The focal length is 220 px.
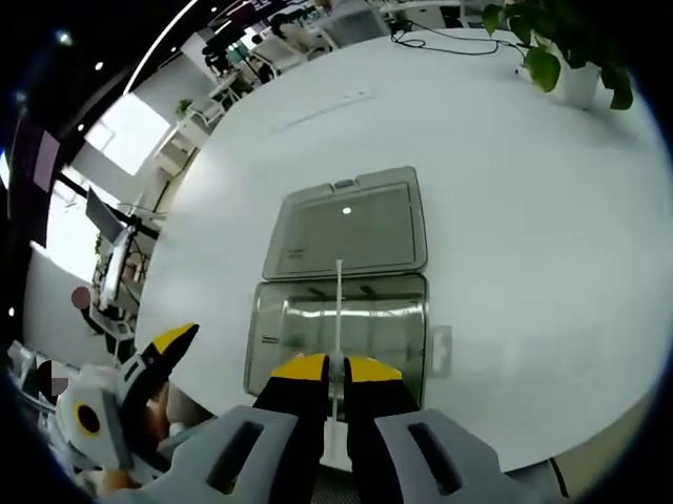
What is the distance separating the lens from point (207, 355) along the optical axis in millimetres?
274

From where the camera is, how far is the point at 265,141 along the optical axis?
447 mm

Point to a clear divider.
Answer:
(338, 300)

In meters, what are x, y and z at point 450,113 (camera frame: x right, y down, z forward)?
(0.171, -0.215, 0.252)

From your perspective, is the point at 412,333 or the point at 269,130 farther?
the point at 269,130

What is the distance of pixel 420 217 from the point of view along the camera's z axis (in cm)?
17.8

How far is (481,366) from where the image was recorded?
0.140 m

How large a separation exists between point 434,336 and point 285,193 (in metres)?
0.285

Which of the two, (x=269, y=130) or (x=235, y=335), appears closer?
(x=235, y=335)

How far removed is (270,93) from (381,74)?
1.552ft

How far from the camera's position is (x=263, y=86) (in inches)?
30.32

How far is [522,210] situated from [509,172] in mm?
53

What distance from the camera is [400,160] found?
0.843ft

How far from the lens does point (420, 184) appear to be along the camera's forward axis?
23.2 cm

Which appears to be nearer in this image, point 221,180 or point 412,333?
point 412,333

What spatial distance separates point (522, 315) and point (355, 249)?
0.550 feet

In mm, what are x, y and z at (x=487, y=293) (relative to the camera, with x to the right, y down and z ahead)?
(132, 32, 161)

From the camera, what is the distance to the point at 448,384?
147 millimetres
